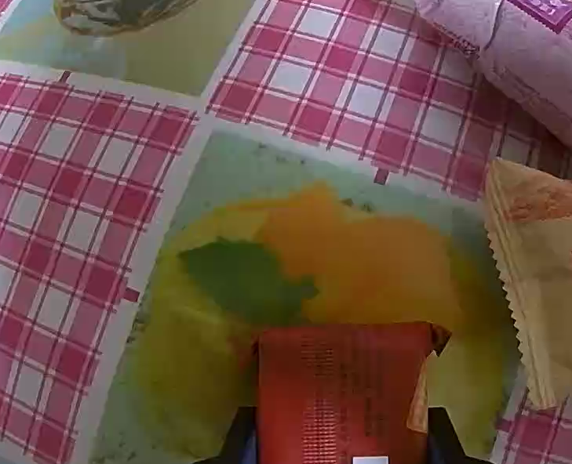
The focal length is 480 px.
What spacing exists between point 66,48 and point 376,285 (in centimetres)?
15.0

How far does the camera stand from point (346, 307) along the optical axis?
0.444ft

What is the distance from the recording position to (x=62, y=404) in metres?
0.132

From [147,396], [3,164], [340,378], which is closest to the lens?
[340,378]

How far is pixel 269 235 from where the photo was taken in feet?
0.468

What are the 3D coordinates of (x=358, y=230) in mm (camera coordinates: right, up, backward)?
(21, 0, -142)

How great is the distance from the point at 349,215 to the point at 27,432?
124mm

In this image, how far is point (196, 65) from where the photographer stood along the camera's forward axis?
16.2cm

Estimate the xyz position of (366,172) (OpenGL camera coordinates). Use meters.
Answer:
(0.025, 0.019, -0.147)

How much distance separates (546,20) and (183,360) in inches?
5.60

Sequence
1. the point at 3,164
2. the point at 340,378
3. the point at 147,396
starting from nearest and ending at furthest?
the point at 340,378, the point at 147,396, the point at 3,164

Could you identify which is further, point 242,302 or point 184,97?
point 184,97

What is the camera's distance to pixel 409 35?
162 millimetres

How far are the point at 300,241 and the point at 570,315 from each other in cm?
7.8

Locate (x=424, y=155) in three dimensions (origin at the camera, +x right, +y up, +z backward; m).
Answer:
(0.043, 0.025, -0.148)

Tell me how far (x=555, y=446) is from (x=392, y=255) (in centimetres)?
7.9

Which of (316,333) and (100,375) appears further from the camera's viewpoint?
(100,375)

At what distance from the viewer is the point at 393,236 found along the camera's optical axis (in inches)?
5.53

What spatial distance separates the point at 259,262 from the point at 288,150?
3.7 centimetres

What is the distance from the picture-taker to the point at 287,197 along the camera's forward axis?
0.146 metres

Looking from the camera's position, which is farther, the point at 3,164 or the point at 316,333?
the point at 3,164

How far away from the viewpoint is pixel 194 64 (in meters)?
0.162

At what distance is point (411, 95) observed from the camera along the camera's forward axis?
6.07 inches
